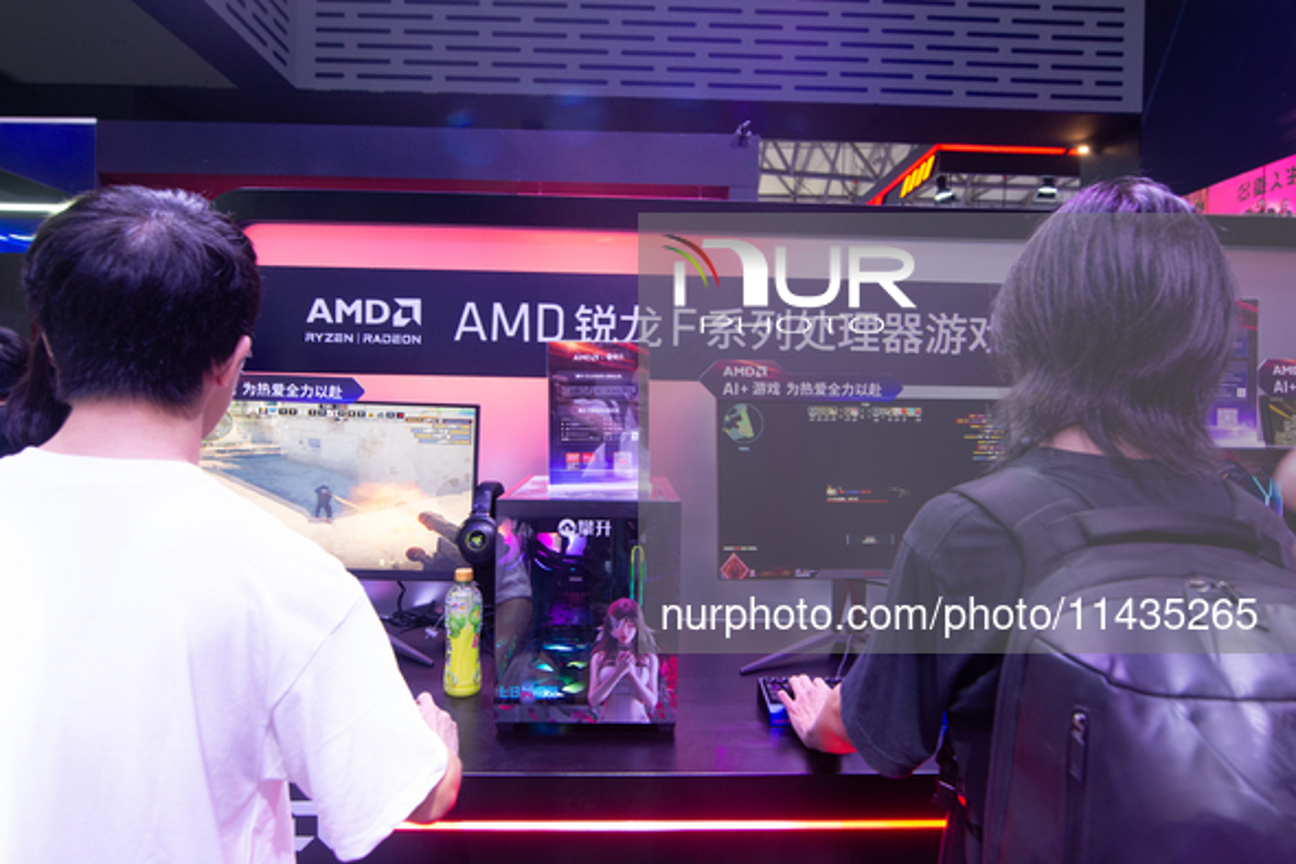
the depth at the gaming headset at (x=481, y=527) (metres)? The gaming headset at (x=481, y=527) sits about 1.357 m away.
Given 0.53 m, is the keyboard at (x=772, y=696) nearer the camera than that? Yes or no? No.
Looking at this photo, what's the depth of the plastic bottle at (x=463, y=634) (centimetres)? The plastic bottle at (x=463, y=634) sits about 126.2 cm away.
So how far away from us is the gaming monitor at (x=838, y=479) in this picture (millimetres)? That's 1371 mm.
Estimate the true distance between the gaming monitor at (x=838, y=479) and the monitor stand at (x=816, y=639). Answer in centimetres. Around 32.2 cm, point to point.
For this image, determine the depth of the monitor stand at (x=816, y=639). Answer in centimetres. 145.3 cm or so.
